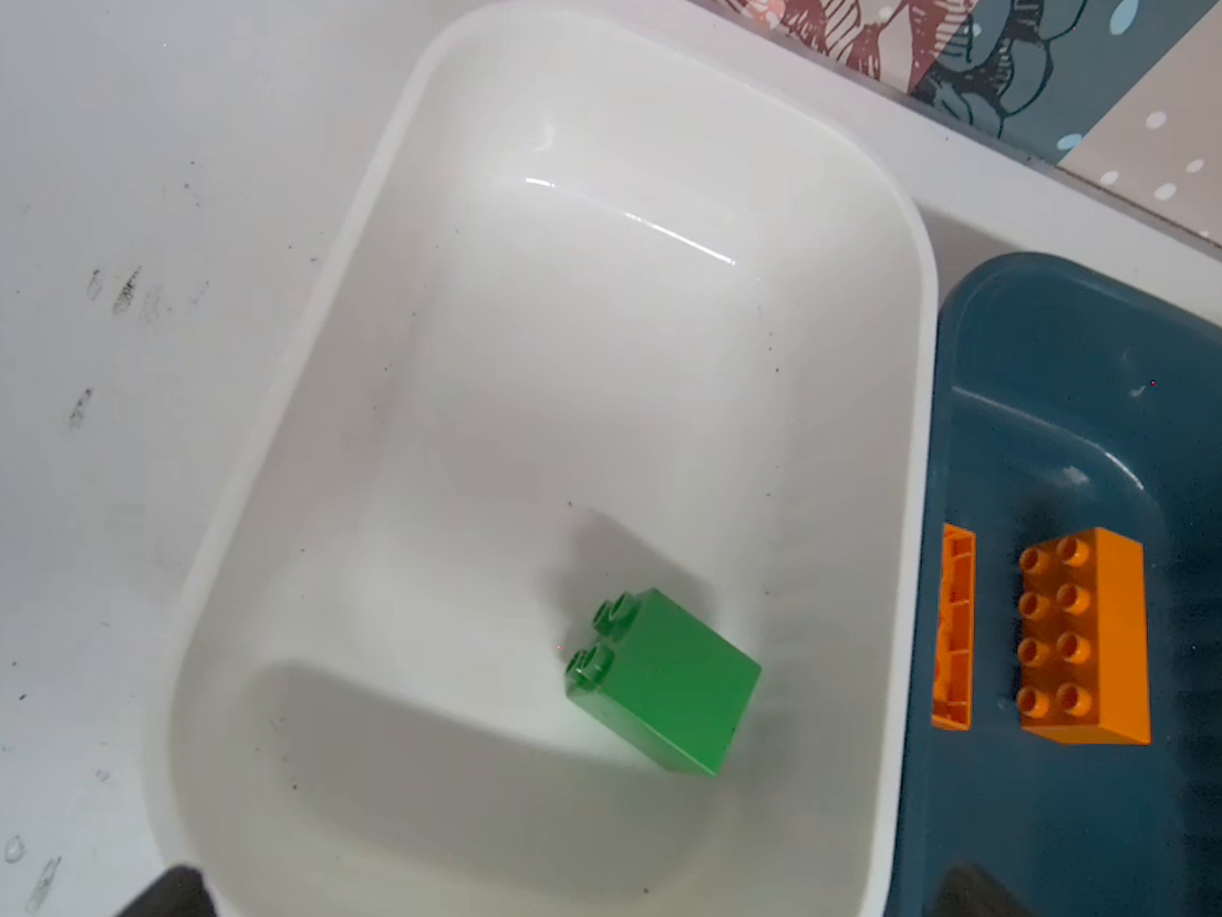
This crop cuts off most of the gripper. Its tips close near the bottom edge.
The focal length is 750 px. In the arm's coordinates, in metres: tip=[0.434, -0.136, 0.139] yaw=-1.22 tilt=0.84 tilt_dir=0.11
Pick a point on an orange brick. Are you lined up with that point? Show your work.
Orange brick: pixel (1084, 573)
Going straight down, the gripper lands at: (441, 826)
Offset right in the image ≈ 0.209 m
Offset up in the image ≈ 0.070 m
Image right, in the arm's axes = (cos(yaw), sin(yaw)) = (cos(-1.22), sin(-1.22)) = (0.344, -0.939)
Image up, in the arm's axes = (-sin(yaw), cos(yaw)) = (0.939, 0.344)
Move = offset right × image right + offset up × image up = 0.209 × (0.344, -0.939) + 0.070 × (0.939, 0.344) = (0.138, -0.172) m
Goal = tip + move = (0.434, -0.136) + (0.138, -0.172) = (0.572, -0.308) m
Distance to move = √(0.138² + (-0.172)²) = 0.221 m
Lined up (within 0.02 m)? 0.221 ≥ 0.02, so no
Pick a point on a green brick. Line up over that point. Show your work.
Green brick: pixel (655, 678)
Going straight down, the gripper lands at: (441, 826)
Offset right in the image ≈ 0.051 m
Offset up in the image ≈ 0.035 m
Image right, in the arm's axes = (cos(yaw), sin(yaw)) = (cos(-1.22), sin(-1.22)) = (0.344, -0.939)
Image up, in the arm's axes = (-sin(yaw), cos(yaw)) = (0.939, 0.344)
Move = offset right × image right + offset up × image up = 0.051 × (0.344, -0.939) + 0.035 × (0.939, 0.344) = (0.050, -0.036) m
Goal = tip + move = (0.434, -0.136) + (0.050, -0.036) = (0.484, -0.172) m
Distance to move = √(0.050² + (-0.036)²) = 0.062 m
Lined up already (within 0.02 m)? 0.062 ≥ 0.02, so no
